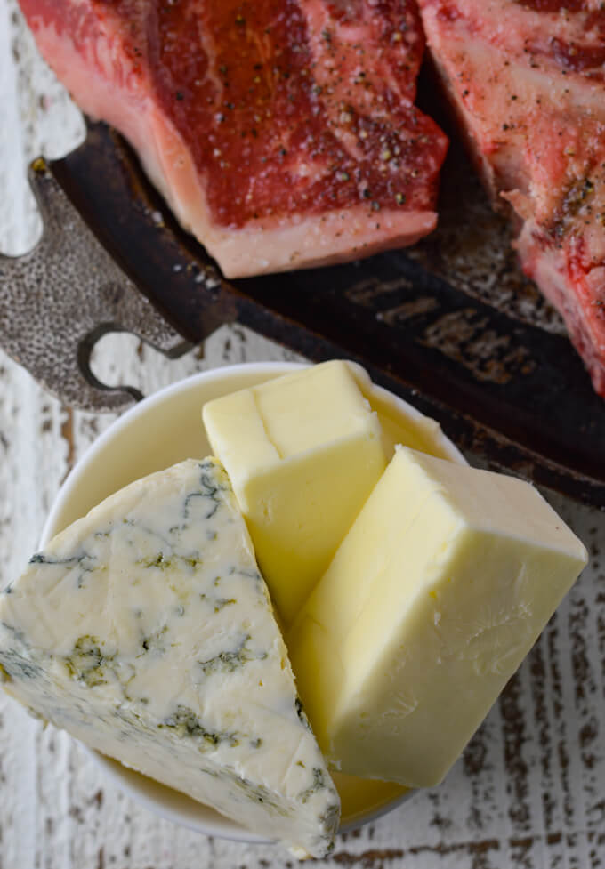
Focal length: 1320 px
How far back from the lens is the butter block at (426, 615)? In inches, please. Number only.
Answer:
10.0
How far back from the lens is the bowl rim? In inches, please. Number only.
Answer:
11.3
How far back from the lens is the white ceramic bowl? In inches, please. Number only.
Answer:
12.0
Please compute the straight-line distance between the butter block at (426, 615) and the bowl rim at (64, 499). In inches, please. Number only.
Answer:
3.4
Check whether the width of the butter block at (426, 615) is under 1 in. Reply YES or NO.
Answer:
NO
